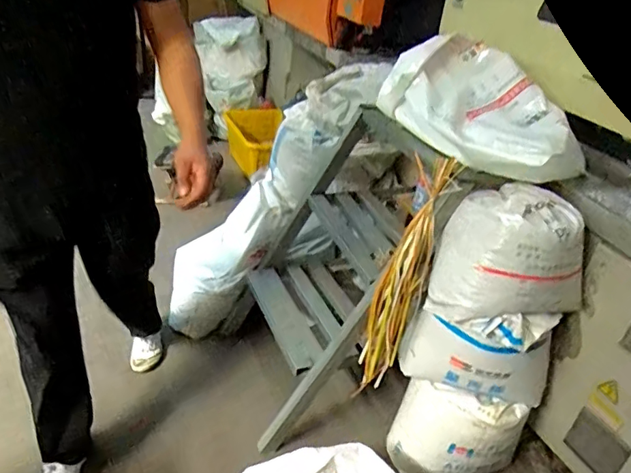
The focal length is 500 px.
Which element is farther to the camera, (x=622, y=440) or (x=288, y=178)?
(x=288, y=178)

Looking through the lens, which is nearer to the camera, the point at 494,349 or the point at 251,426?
the point at 494,349

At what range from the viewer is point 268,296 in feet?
5.827

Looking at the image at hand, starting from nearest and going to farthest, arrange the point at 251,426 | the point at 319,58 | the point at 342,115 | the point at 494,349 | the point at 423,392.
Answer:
1. the point at 494,349
2. the point at 423,392
3. the point at 251,426
4. the point at 342,115
5. the point at 319,58

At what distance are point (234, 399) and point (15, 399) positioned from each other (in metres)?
0.634

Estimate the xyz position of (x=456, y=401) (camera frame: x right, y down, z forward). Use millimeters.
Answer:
(369, 430, 1302)

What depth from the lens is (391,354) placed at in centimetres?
133.8

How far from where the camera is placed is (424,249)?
1.219 m

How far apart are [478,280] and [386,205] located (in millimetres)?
630

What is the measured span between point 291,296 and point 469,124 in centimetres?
87.0

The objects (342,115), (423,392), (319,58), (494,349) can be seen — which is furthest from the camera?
(319,58)

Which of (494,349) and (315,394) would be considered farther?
(315,394)

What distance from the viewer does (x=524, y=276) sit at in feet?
3.633

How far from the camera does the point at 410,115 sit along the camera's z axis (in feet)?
4.407

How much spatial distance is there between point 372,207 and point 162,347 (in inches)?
34.20

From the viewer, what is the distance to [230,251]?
1830 mm

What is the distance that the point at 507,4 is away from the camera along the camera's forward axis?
161.5cm

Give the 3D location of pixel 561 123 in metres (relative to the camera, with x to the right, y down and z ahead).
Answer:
(0.600, -0.275, 1.215)

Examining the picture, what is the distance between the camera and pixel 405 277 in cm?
124.5

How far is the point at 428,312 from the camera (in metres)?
1.262

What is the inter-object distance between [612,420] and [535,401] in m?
0.174

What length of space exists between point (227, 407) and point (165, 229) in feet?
4.100

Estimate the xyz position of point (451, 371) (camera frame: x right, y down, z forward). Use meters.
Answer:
(0.348, 0.346, 1.276)
